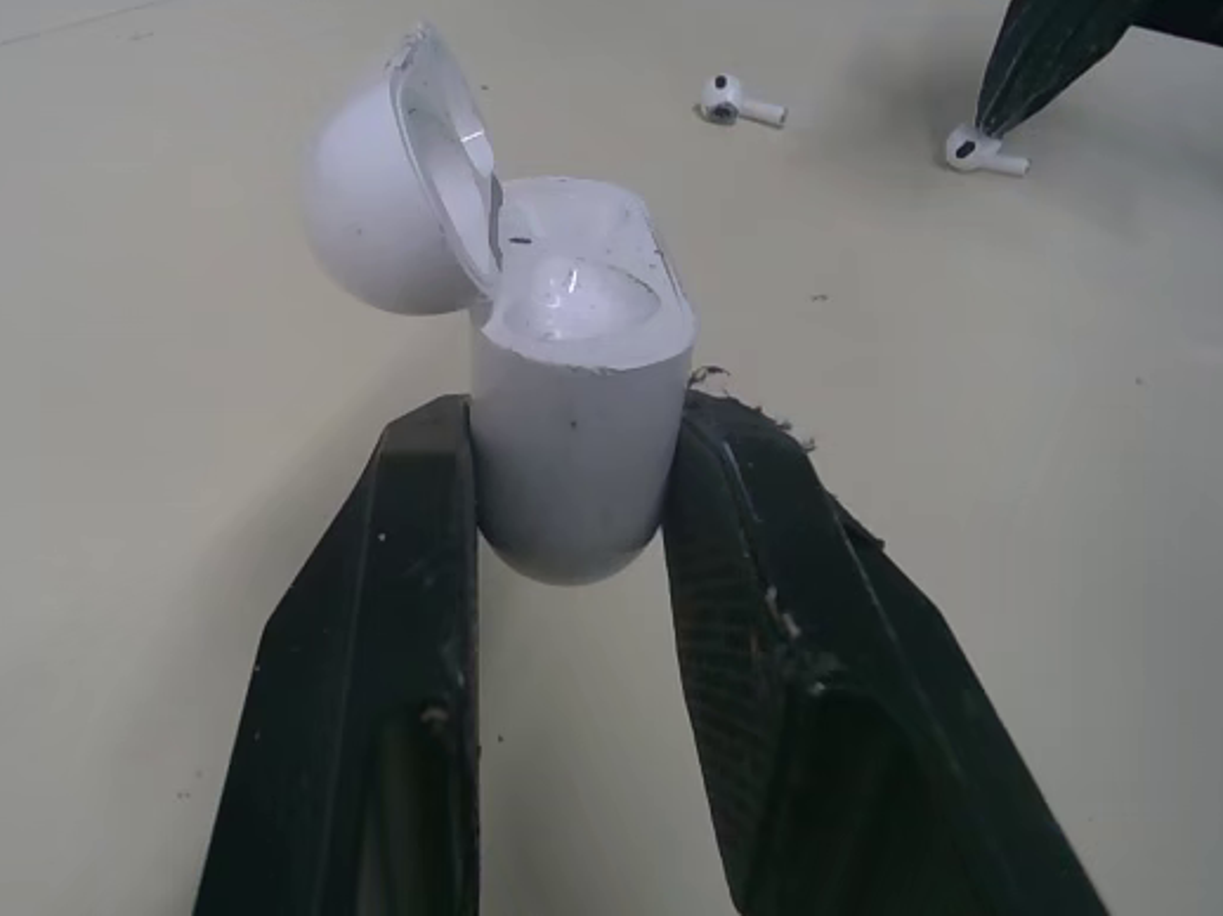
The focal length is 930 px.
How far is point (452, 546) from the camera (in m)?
0.07
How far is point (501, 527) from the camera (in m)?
0.09
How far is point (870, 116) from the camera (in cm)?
34.4
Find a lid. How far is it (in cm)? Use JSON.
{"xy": [402, 185], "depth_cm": 7.9}
